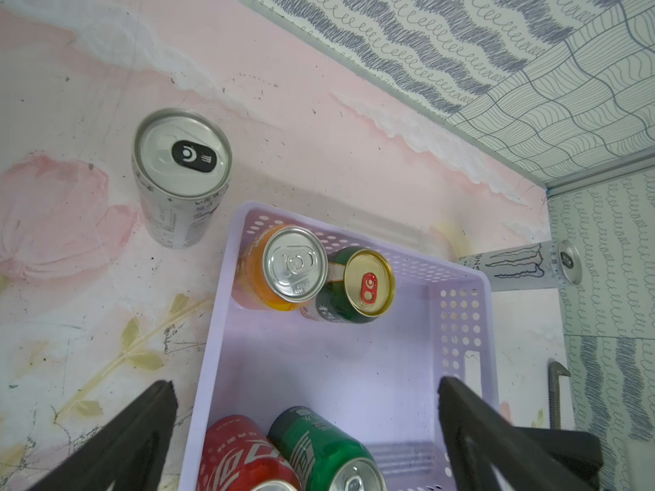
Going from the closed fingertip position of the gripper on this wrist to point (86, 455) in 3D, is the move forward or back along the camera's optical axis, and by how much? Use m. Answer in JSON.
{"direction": "back", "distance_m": 0.036}

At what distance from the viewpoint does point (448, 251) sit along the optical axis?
487 mm

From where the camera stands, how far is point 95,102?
256 millimetres

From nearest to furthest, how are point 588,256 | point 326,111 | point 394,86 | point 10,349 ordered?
point 10,349 → point 326,111 → point 394,86 → point 588,256

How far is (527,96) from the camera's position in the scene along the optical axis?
52.0 cm

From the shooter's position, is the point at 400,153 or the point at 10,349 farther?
the point at 400,153

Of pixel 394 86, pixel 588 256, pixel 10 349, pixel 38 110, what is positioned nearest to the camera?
pixel 10 349

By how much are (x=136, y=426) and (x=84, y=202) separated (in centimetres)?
25.5

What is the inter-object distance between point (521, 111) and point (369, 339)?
0.511m

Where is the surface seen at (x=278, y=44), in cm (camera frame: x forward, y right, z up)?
(38.7, -7.2, 27.2)

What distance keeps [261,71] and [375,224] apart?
25.5cm

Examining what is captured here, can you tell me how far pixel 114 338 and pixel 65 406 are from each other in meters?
0.055

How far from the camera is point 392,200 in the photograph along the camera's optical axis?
44.4 centimetres

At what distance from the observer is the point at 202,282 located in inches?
10.91

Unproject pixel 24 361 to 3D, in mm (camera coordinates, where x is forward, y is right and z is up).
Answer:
(200, -240, -86)

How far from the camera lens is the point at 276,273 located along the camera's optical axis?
201mm

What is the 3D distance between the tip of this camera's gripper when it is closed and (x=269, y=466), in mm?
130

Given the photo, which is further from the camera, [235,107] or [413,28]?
[413,28]

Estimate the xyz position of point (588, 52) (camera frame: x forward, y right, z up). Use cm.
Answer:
(44.3, 39.2, 27.3)

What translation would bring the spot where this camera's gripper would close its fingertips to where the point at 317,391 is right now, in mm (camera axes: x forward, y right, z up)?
(223, -5, -108)

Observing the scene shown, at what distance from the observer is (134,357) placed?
0.778 ft

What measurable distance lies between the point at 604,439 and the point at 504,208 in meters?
0.474

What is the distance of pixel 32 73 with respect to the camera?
0.233 metres

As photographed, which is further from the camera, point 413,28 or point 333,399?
point 413,28

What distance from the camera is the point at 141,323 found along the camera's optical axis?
0.800ft

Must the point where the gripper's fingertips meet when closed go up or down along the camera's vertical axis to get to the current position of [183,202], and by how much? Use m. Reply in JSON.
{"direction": "up", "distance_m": 0.072}

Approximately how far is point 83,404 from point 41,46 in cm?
31.4
